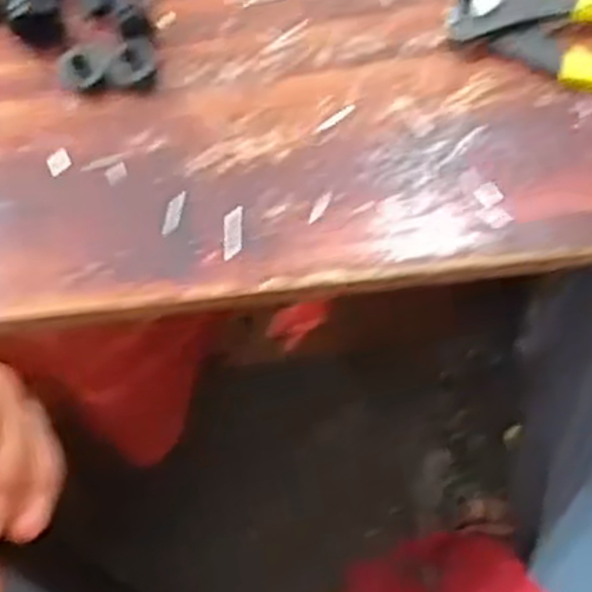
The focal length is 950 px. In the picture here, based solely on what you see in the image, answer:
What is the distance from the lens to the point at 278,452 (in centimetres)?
107.9

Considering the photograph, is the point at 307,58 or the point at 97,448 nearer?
the point at 307,58

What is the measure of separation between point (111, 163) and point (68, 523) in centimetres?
69.0

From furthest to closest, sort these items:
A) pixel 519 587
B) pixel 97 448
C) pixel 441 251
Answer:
pixel 97 448 → pixel 519 587 → pixel 441 251

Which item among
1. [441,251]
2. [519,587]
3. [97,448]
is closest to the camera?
[441,251]

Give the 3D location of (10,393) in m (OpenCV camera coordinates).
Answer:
(-0.080, 0.028, 0.282)

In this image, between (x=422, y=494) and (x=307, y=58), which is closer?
(x=307, y=58)

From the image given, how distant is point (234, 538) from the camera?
3.496ft

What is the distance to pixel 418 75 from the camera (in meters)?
0.40

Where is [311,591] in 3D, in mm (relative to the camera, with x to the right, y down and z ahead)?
(19, 334, 1063)

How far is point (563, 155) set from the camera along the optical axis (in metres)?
0.38

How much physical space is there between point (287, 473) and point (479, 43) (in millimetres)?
755

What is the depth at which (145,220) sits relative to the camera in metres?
0.39

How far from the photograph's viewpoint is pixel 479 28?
1.292 feet

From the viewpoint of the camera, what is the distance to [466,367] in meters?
1.05

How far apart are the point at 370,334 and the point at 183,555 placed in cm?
31.9

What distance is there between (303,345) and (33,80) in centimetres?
69.2

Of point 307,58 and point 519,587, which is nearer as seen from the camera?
point 307,58

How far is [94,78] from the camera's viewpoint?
1.331 feet

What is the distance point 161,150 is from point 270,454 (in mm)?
723

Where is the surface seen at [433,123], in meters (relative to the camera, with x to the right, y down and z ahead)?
(0.056, -0.069, 0.389)

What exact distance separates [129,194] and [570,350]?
27.4 cm

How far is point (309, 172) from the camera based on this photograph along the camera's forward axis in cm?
38.8
